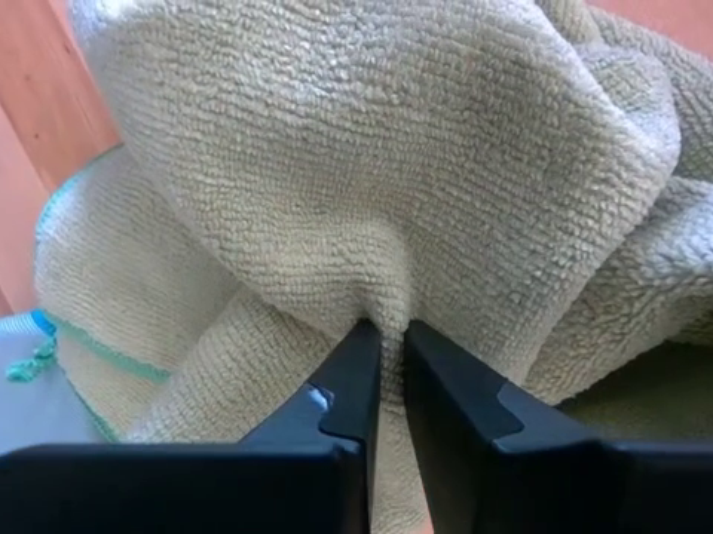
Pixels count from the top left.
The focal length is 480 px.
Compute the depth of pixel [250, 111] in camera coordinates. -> Approx. 106 millimetres.
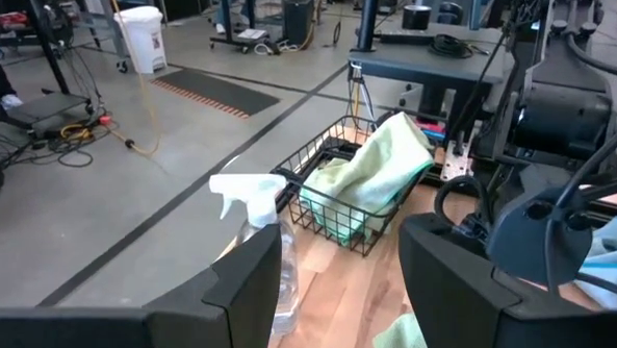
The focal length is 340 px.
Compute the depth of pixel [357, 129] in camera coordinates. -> Approx. 939 millimetres.
